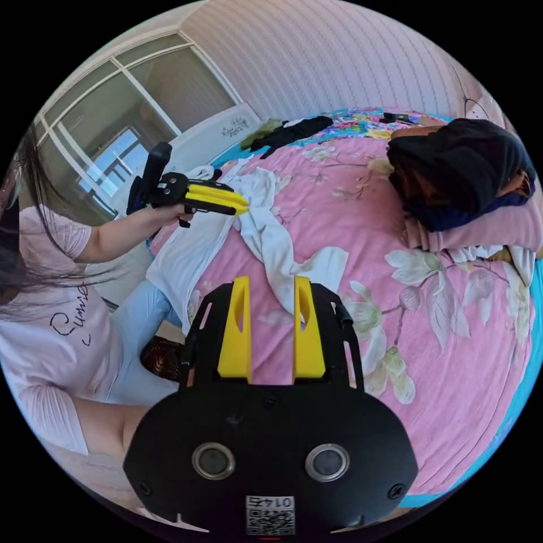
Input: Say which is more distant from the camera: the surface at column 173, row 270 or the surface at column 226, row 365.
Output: surface at column 173, row 270
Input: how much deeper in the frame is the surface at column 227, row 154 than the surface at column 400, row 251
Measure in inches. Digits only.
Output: 46.8
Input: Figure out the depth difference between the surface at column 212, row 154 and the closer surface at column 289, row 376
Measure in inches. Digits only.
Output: 48.6
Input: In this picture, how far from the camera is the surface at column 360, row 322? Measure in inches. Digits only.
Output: 7.5
